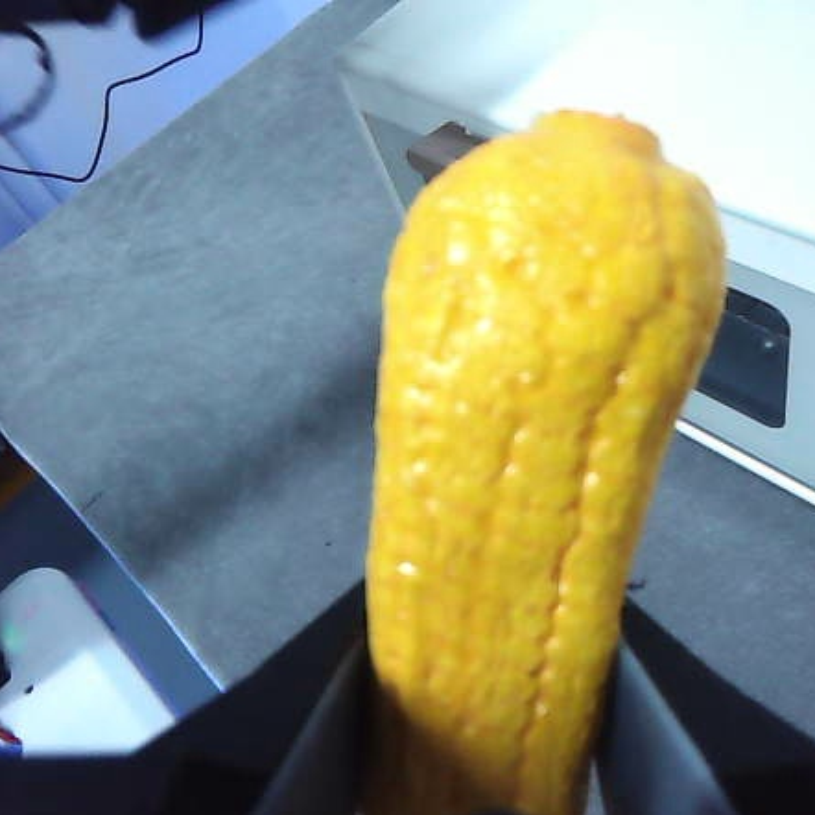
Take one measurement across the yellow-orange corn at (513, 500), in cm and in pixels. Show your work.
True size ~ 3.1 cm
Edges: (373, 491), (645, 510)
Size in the image = sqrt((645 - 373)**2 + (510 - 491)**2) = 273 px
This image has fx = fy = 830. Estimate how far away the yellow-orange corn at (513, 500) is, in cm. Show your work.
Depth = focal length * true size / size in the image = 830 * 3.1 / 273 = 9.4 cm
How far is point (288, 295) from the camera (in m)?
0.644
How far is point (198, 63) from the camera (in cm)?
115.0
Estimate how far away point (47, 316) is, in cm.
70.4
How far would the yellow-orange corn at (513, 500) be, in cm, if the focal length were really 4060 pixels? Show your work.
Depth = focal length * true size / size in the image = 4060 * 3.1 / 273 = 46.1 cm
